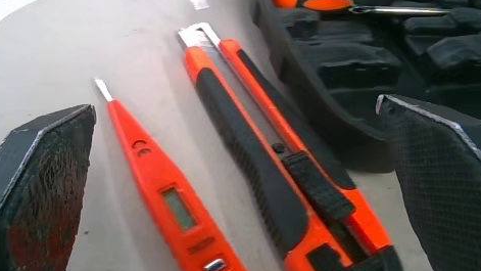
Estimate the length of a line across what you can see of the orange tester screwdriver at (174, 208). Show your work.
True size ≈ 1.6 cm
Edge pixels: (154, 220), (196, 196)
Apparent size = √((196 - 154)² + (220 - 196)²) = 48 px
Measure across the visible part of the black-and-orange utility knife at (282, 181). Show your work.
True size ≈ 3.3 cm
Edge pixels: (255, 195), (333, 156)
Apparent size = √((333 - 255)² + (195 - 156)²) = 87 px
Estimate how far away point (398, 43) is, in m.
0.22
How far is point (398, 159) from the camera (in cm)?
9.3
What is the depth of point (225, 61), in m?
0.19
